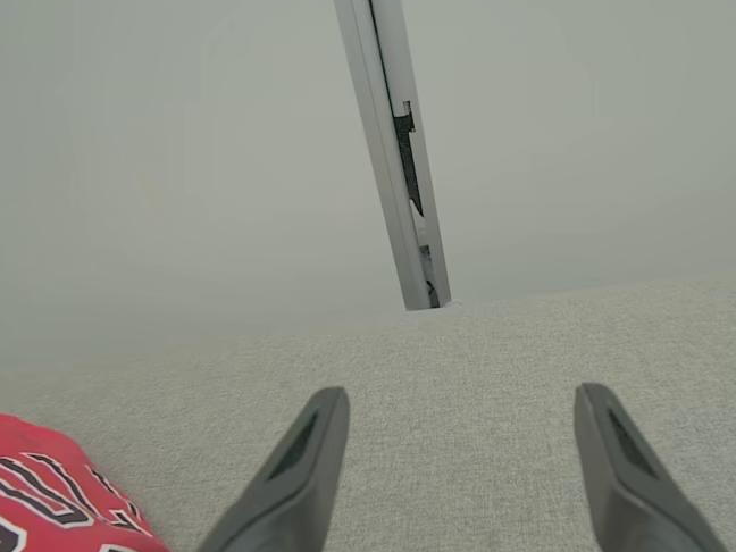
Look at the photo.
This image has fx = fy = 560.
(1) Measure the straight-line distance from the surface at (144,249) to the surface at (279,48).
Solution: about 32.0 cm
(2) Of the surface at (86,494) and the surface at (214,492), which sits deeper in the scene?
Solution: the surface at (214,492)
(3) How far does the surface at (124,446) sit from the surface at (23,30)?
Solution: about 57.2 cm
(4) the depth at the surface at (124,446)?
Solution: about 35.2 cm
(5) How far off is the surface at (144,249) from whoever took this picture?
Solution: about 78.7 cm
(6) What distance separates the surface at (279,48) from the camera?
Solution: about 66.5 cm
